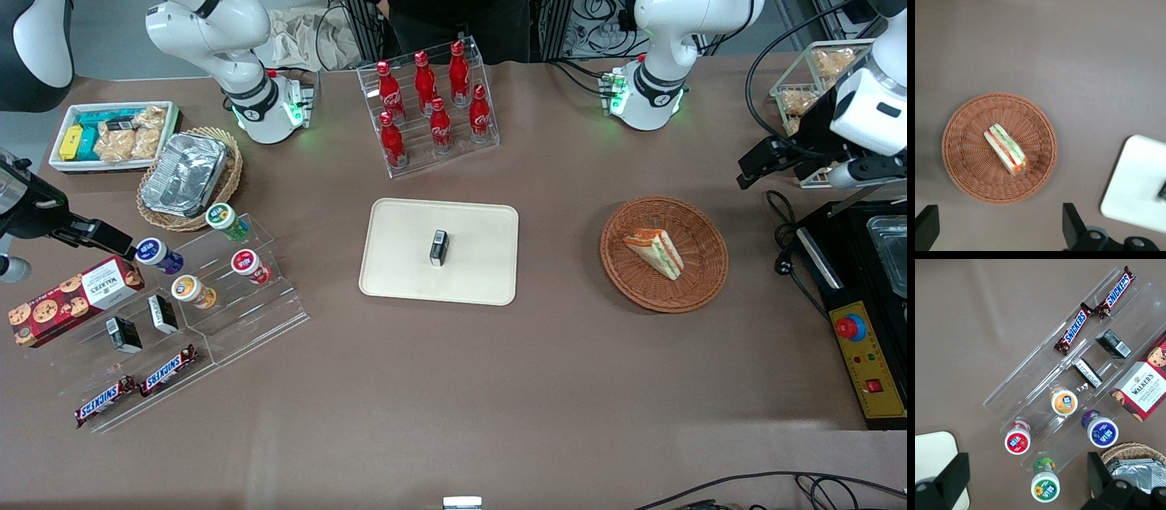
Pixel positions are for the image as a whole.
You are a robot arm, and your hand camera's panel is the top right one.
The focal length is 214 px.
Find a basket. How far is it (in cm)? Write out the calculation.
Position in the image: (962, 159)
Edge pixels: (942, 148), (1056, 148)
Apparent size = 1056 − 942 = 114 px
Real size ≈ 29.2 cm
Depth = focal length × real size / apparent size = 214 × 29.2 / 114 = 54.8 cm
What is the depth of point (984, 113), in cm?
57.1
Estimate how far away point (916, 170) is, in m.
0.592
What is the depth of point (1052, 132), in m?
0.551
